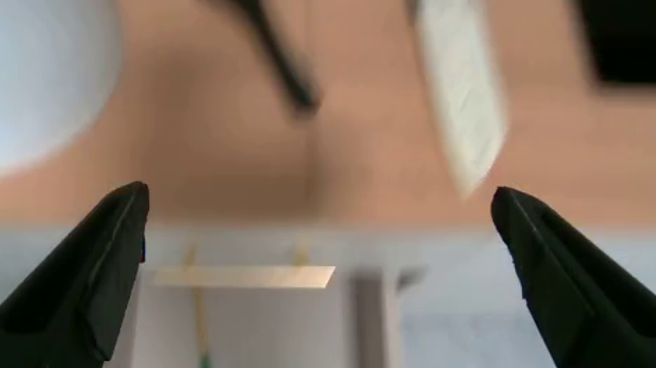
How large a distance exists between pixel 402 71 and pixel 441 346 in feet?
2.60

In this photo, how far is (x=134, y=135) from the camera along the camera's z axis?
0.926ft

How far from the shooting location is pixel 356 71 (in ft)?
1.07

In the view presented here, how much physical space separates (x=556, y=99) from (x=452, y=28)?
0.293ft

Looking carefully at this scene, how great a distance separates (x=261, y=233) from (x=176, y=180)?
0.204 ft

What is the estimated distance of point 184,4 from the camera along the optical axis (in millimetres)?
341

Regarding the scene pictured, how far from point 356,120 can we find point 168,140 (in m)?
0.12

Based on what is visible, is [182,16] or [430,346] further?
[430,346]

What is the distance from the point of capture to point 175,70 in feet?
1.02

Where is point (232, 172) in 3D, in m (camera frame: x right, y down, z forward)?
(-0.060, -0.007, 0.281)

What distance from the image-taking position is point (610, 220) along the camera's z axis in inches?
12.08

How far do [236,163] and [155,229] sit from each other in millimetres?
64

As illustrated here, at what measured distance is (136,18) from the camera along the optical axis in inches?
12.90

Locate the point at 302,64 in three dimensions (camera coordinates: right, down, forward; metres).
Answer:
(-0.019, -0.081, 0.317)

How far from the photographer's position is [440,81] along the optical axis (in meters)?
0.32

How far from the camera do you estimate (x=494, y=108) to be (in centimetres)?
32.1

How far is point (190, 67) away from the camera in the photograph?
1.030 ft

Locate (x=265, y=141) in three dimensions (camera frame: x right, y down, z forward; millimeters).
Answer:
(-41, -27, 294)

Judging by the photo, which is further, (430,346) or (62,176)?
(430,346)

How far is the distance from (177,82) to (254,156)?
7.8 centimetres
